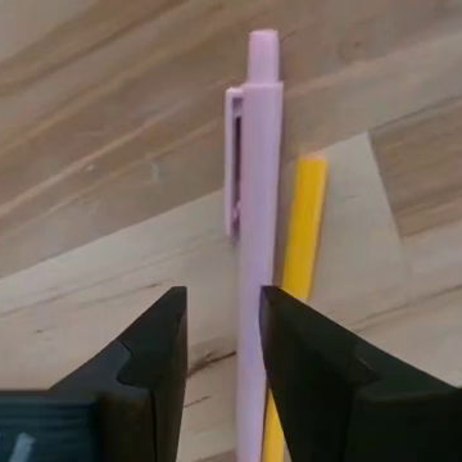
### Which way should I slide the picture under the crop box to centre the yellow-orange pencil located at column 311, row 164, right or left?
Left

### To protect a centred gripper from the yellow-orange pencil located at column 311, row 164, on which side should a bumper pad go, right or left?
Right

